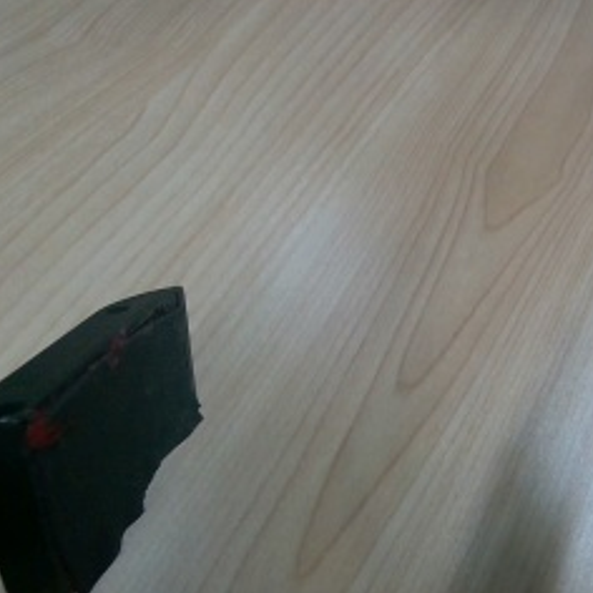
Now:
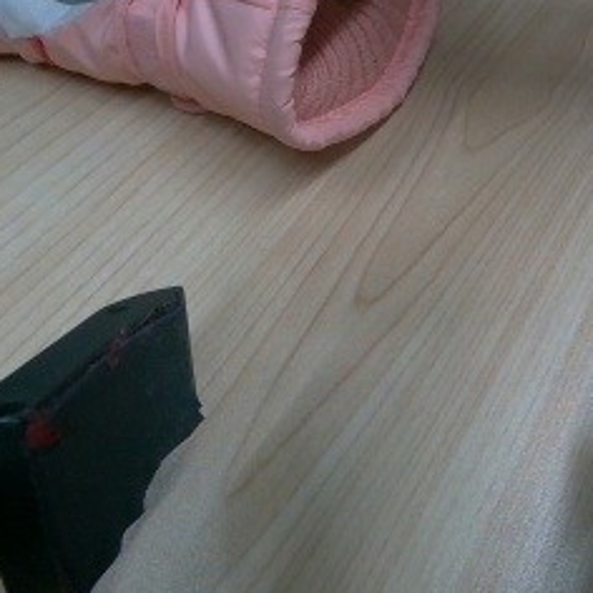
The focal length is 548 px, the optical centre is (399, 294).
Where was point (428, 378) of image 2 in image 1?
[467, 459]
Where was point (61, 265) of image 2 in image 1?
hidden
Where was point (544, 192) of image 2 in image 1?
[559, 272]
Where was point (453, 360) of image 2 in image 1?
[488, 442]
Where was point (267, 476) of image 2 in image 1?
[334, 556]
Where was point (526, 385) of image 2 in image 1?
[552, 464]
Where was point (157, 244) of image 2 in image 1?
[210, 331]
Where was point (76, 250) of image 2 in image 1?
hidden
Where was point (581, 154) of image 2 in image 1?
[591, 232]
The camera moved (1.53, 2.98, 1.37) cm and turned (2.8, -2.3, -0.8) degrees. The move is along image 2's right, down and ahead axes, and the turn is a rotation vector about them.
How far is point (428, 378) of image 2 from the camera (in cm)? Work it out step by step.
Same point in image 1: (467, 459)
Lens distortion: small
With the camera's turn undone = (467, 459) rotated by (-2.8, 2.3, 0.8) degrees = (488, 491)
Parallax in y = 491 - 378 = 113 px
Pixels from centre = 491 - 294 = 197 px
Depth = (focal length * move down - pixels from centre * move ahead) / parallax = (548 * 2.98 - 197 * 1.37) / 113 = (1633.04 - 269.89) / 113 = 1363.15 / 113 = 12.1 cm
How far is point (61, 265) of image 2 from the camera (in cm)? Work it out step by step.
Same point in image 1: hidden, so can't triangulate
Estimated depth ≈ 13.6 cm
